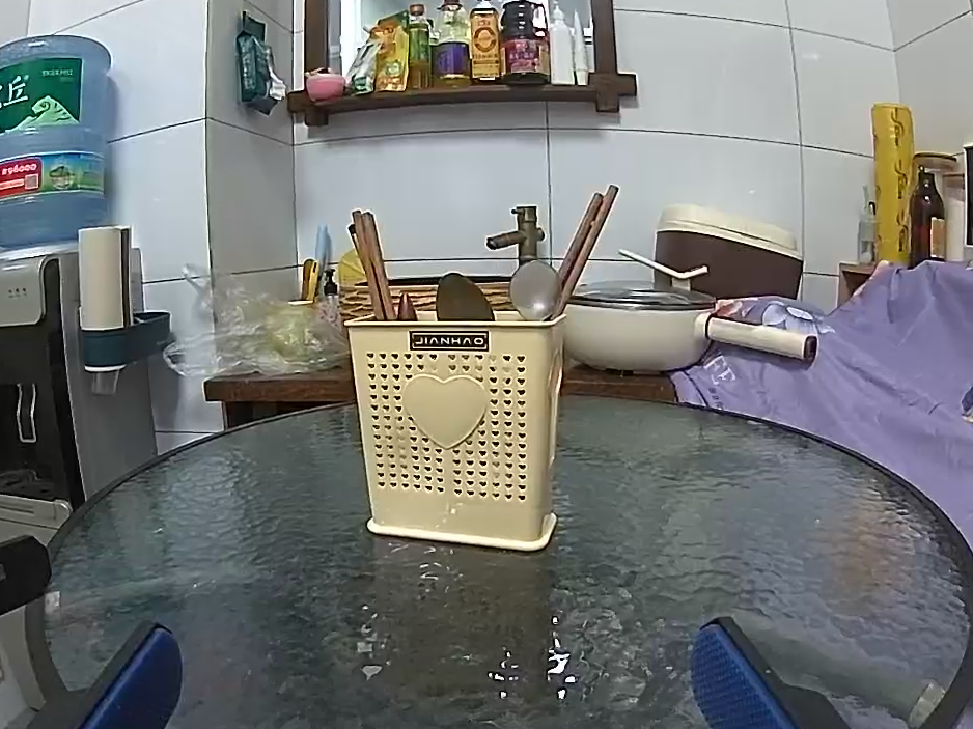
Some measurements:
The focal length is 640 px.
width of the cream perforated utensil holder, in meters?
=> 0.135 metres
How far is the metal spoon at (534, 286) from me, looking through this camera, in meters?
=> 0.434 metres
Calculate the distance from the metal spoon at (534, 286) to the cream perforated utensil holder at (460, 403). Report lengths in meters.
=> 0.100 metres
